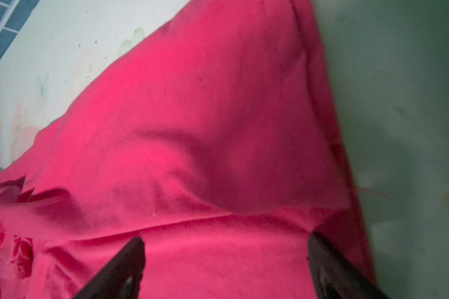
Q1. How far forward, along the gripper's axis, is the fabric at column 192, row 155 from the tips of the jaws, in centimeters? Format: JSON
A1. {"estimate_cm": 4.4}

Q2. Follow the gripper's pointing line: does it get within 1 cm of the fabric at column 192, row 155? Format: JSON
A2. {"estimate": false}

